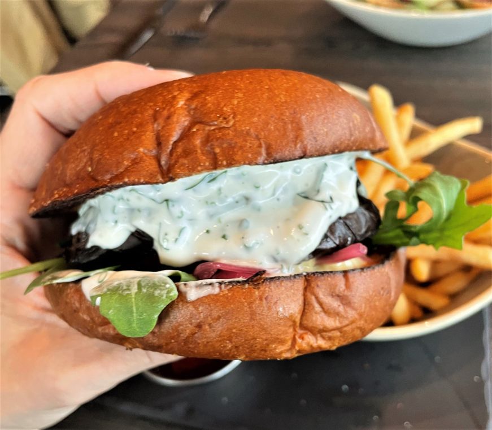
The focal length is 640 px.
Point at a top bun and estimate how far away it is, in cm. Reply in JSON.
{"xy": [204, 131], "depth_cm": 19.1}
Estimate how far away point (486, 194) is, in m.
0.277
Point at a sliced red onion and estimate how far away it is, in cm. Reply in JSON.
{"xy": [223, 271], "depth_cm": 20.9}
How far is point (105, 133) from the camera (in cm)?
20.1
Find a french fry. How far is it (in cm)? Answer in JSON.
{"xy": [388, 124], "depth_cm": 28.8}
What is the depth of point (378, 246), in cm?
24.0
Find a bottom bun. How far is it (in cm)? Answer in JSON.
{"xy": [256, 315], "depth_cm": 19.5}
